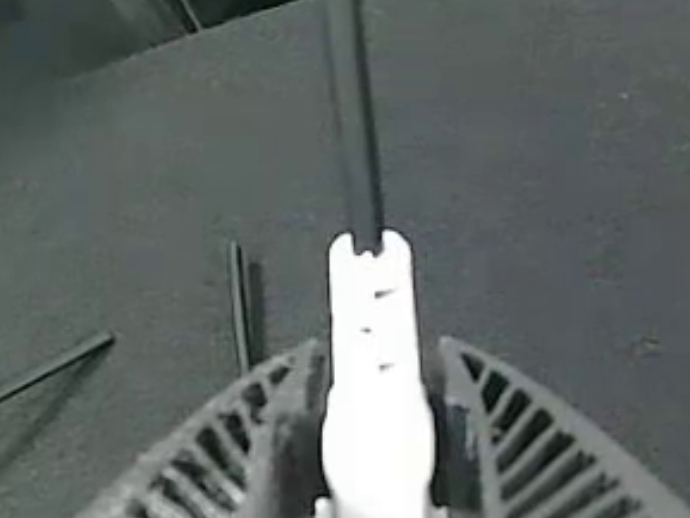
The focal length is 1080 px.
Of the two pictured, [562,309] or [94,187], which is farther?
[94,187]

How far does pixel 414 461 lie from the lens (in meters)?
0.12

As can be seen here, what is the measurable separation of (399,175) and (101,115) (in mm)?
139

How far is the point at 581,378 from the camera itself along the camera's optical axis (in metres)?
0.27

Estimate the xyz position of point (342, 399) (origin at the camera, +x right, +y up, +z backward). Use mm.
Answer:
(0, -16, -120)

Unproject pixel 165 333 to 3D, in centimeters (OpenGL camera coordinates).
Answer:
(-5.3, -2.2, -33.3)

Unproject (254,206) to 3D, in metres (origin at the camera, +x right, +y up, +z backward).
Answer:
(-0.029, 0.017, -0.359)

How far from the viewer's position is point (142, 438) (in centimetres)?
30.7

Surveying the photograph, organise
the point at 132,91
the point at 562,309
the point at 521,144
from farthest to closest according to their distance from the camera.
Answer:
the point at 132,91
the point at 521,144
the point at 562,309

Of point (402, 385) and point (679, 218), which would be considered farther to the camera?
point (679, 218)

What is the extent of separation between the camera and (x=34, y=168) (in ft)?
1.37

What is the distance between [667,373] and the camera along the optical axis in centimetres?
26.3

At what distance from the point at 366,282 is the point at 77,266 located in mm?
256

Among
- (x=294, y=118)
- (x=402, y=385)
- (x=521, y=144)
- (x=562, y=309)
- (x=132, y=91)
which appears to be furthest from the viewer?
(x=132, y=91)

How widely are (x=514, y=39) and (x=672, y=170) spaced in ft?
0.30

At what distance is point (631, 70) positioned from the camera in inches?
13.57

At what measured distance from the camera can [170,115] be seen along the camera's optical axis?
0.41m

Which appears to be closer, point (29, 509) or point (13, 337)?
point (29, 509)

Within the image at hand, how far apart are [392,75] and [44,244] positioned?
0.436 ft

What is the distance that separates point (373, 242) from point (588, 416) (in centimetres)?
14.9

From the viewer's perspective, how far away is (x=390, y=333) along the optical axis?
0.12 metres

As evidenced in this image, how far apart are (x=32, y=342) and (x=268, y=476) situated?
258 mm

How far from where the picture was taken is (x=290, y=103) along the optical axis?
1.289ft
